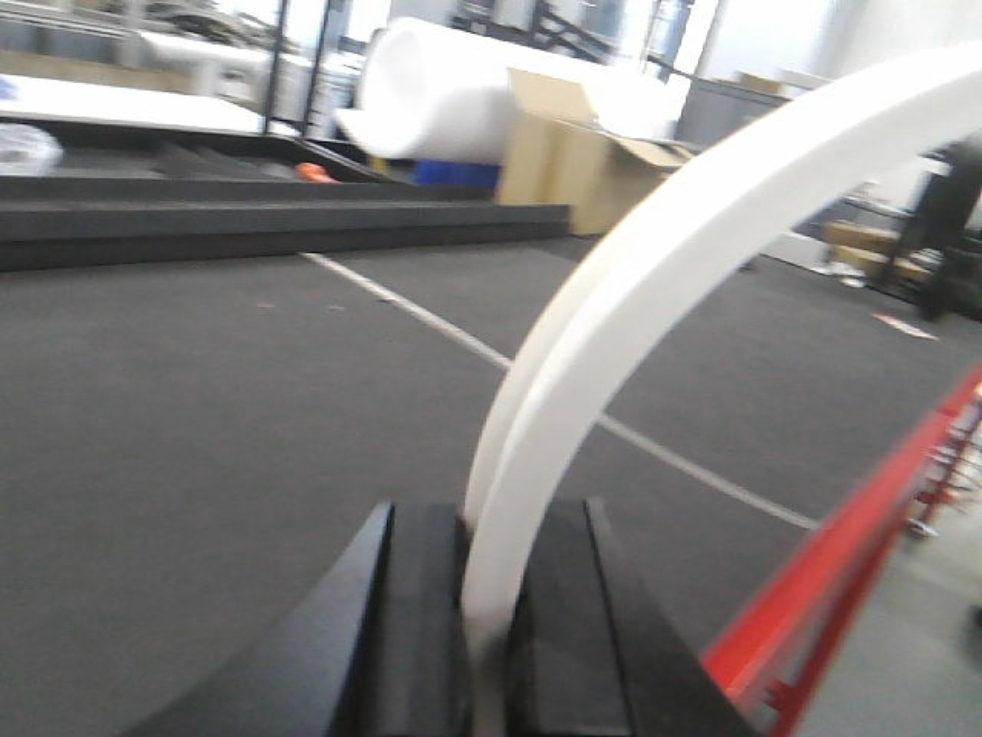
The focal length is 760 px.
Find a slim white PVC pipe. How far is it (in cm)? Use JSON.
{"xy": [691, 231], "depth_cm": 8.7}
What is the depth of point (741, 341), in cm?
135.5
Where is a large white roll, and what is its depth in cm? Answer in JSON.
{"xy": [445, 100], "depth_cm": 199.0}
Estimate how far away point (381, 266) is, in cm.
131.9
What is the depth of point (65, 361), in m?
0.779
